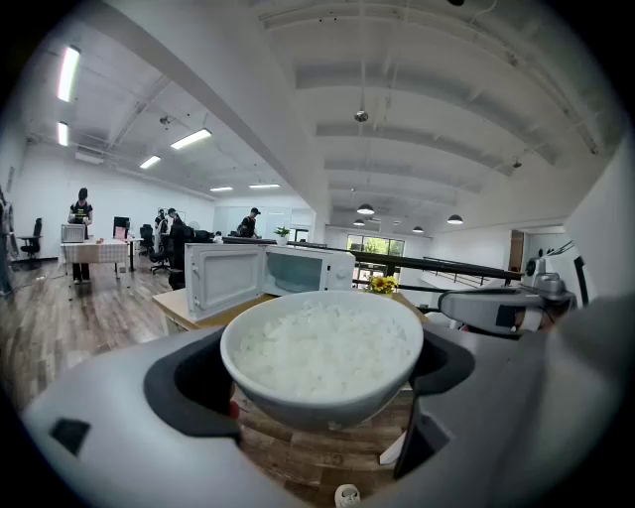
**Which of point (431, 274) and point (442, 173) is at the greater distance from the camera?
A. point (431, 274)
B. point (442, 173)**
A

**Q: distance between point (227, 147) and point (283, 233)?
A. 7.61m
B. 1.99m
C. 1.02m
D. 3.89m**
D

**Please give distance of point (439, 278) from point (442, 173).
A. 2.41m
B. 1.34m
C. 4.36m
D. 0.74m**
C

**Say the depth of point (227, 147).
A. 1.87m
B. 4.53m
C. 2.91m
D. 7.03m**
C

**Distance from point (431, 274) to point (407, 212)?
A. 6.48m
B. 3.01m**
B

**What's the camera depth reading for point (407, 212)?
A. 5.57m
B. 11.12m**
A

